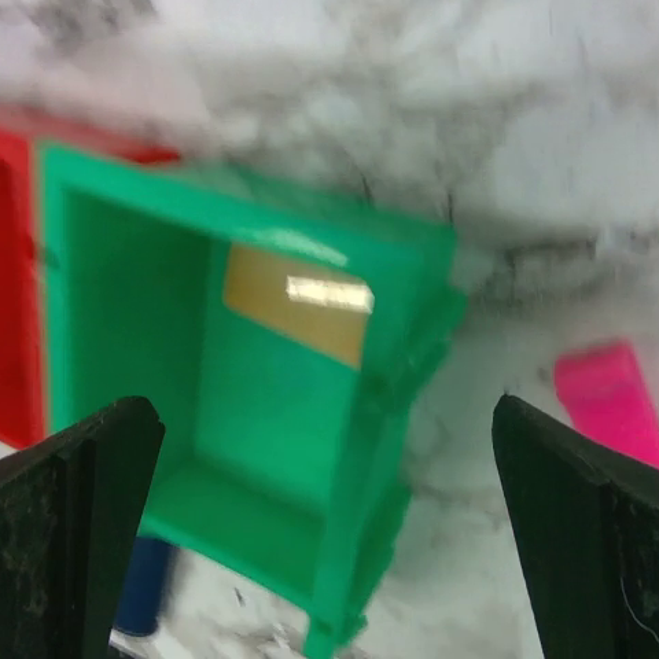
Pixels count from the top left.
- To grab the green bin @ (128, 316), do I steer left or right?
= left
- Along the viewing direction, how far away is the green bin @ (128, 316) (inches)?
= 8.6
